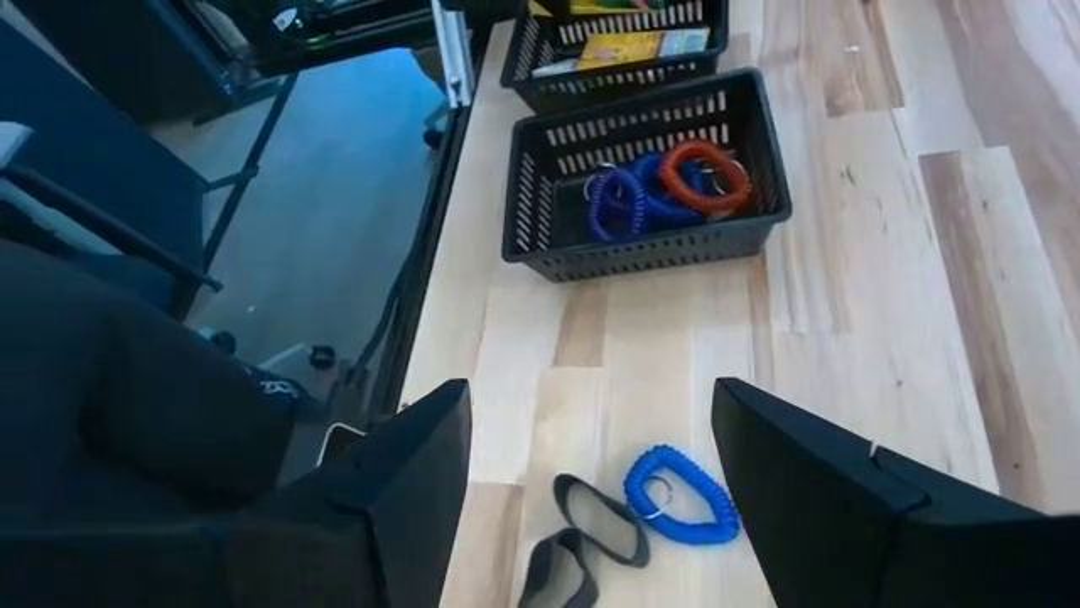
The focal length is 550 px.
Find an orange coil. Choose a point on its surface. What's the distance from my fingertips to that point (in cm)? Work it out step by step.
Where the fingertips would meet: pixel (603, 398), depth: about 10.9 cm
Orange coil: pixel (729, 201), depth: about 33.1 cm
Forward = object depth - fingertip depth = 33.1 - 10.9 = 22.2 cm
Right of the fingertips: about 9.8 cm
Down from the fingertips: about -8.1 cm
Total distance = sqrt(forward^2 + right^2 + down^2) = sqrt(22.2^2 + 9.8^2 + (-8.1)^2) = 25.6 cm
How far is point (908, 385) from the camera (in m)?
0.266
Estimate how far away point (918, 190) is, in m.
0.312
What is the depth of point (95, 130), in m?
1.692
